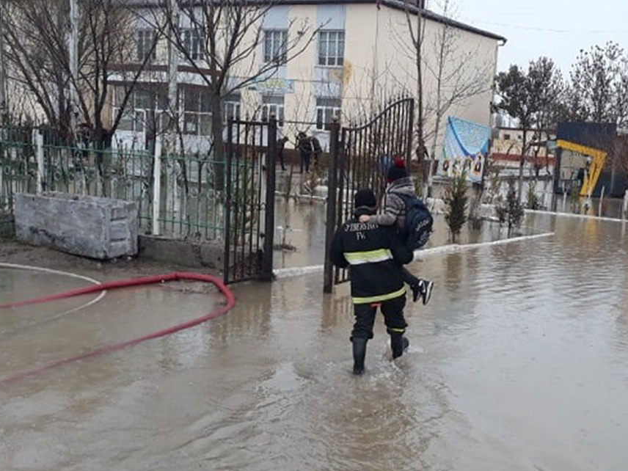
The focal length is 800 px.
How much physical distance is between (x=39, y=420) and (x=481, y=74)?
1462 inches

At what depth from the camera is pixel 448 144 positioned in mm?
29439

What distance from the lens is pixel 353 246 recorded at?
614 centimetres

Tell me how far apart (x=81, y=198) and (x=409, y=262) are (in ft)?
18.9

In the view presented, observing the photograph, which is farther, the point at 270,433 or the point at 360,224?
the point at 360,224

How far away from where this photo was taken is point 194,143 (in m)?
23.7

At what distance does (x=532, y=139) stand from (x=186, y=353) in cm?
3222

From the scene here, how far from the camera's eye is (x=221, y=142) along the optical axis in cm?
1357

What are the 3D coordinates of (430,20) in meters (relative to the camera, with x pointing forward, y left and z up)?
(36.42, -5.30, 9.76)

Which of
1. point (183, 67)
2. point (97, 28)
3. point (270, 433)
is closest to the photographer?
point (270, 433)

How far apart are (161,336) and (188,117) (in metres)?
18.0

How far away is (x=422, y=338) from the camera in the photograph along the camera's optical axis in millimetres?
7252

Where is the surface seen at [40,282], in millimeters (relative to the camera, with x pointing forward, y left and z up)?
(9404, 3146, -540)

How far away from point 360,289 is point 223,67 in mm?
7564

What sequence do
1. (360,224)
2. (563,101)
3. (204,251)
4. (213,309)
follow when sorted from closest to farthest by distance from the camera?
1. (360,224)
2. (213,309)
3. (204,251)
4. (563,101)

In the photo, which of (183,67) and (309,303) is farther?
(183,67)

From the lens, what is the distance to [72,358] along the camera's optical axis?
21.0 ft

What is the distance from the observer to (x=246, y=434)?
4.90 metres

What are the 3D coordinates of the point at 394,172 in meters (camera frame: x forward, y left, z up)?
(6.53, -0.66, 0.52)

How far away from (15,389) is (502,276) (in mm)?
6777

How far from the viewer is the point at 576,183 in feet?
102

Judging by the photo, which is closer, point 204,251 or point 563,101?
point 204,251

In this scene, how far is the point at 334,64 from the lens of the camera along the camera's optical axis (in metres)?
36.5
